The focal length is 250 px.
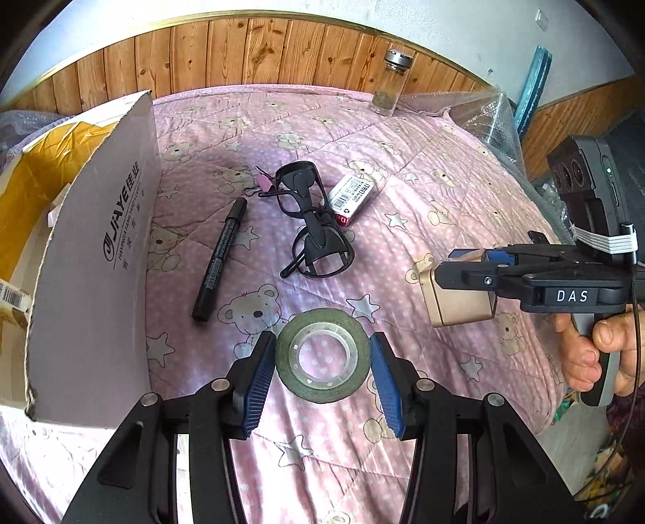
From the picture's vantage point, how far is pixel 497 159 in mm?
564

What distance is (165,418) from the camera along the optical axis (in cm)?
6.0

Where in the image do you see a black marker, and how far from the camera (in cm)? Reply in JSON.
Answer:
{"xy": [220, 258], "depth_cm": 19.7}

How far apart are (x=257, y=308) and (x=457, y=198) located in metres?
0.35

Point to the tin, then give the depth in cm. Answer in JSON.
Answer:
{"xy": [459, 298], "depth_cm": 15.1}

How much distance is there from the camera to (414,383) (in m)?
0.08

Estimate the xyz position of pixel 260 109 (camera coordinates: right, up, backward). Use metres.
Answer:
(-0.126, 0.334, -0.412)

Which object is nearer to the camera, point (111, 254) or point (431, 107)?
point (111, 254)

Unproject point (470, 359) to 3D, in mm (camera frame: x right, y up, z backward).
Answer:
(144, -83, -199)

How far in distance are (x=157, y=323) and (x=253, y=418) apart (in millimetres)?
142

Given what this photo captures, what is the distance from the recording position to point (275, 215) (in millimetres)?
250

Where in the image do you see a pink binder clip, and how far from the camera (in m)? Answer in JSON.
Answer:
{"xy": [264, 184], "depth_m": 0.266}

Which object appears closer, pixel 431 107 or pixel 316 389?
pixel 316 389

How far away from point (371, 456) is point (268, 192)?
0.27 m

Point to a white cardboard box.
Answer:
(93, 250)

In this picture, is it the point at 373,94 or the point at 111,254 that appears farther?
the point at 373,94

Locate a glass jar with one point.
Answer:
[388, 83]

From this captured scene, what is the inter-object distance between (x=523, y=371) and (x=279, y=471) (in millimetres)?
272

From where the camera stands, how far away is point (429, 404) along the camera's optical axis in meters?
0.07

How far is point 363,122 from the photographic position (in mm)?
451

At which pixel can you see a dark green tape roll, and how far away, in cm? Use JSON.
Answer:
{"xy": [323, 356], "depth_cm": 17.9}

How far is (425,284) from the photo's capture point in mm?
169

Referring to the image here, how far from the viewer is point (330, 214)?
0.24 meters
